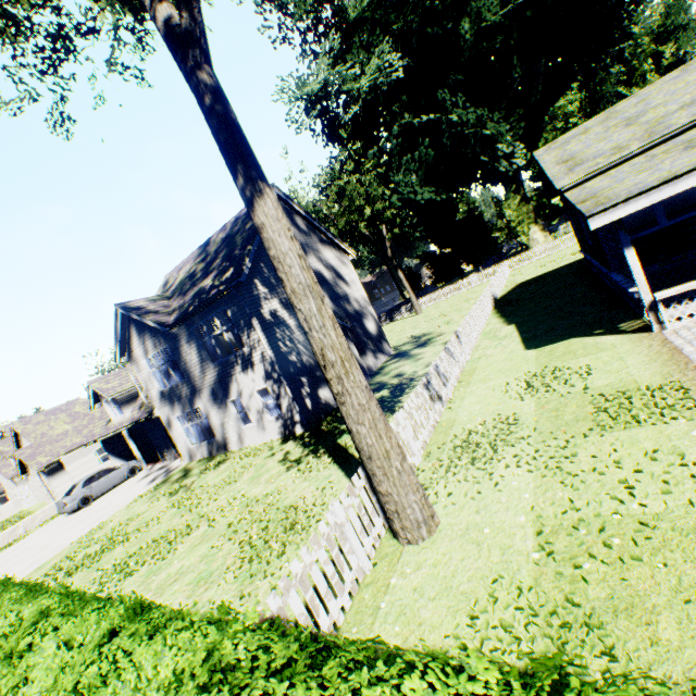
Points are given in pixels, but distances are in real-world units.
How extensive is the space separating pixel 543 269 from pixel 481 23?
67.6 feet

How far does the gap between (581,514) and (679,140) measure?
11.0m

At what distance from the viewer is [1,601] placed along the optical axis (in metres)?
7.06

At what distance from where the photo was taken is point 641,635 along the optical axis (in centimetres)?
329

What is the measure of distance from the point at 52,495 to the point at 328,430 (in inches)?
1294

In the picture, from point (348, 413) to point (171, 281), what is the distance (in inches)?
797

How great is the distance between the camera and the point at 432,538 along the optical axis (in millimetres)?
5695

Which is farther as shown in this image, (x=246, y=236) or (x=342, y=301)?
(x=342, y=301)

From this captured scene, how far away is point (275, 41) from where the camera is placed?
34719 millimetres

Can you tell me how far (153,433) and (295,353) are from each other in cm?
1405

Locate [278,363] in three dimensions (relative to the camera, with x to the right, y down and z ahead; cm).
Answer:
(-290, 66, 1462)

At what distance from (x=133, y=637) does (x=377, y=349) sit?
18.7 meters

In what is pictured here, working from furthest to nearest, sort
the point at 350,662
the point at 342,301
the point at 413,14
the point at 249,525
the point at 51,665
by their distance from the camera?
the point at 413,14, the point at 342,301, the point at 249,525, the point at 51,665, the point at 350,662

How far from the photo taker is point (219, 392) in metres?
17.0

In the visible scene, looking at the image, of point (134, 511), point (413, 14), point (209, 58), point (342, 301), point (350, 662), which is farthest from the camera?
point (413, 14)

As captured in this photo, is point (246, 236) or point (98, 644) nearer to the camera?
point (98, 644)

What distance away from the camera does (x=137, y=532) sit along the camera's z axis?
12.6 m

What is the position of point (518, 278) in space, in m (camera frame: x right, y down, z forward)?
(14.29, -5.80, 29.22)

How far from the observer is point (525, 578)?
4340 mm

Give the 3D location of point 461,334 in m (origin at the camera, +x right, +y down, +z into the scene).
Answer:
(4.68, -0.56, 14.34)

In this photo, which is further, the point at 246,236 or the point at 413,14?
the point at 413,14

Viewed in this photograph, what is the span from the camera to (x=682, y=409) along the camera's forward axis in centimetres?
587

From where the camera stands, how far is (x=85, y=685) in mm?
3650
